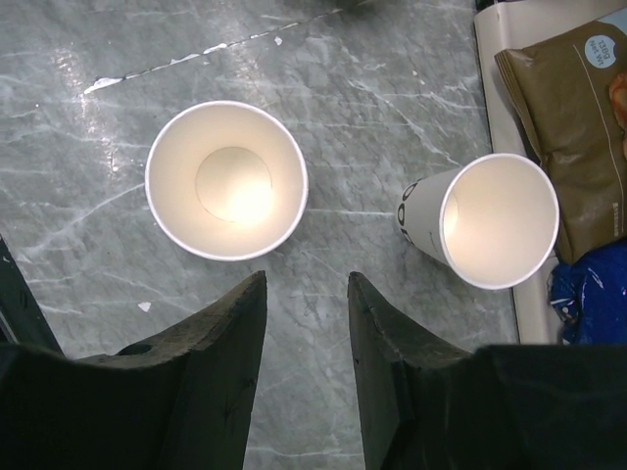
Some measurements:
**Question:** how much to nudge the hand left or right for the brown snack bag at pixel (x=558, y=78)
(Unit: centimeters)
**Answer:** right 19.1 centimeters

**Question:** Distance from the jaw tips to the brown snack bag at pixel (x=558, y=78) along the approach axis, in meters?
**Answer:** 0.206 meters

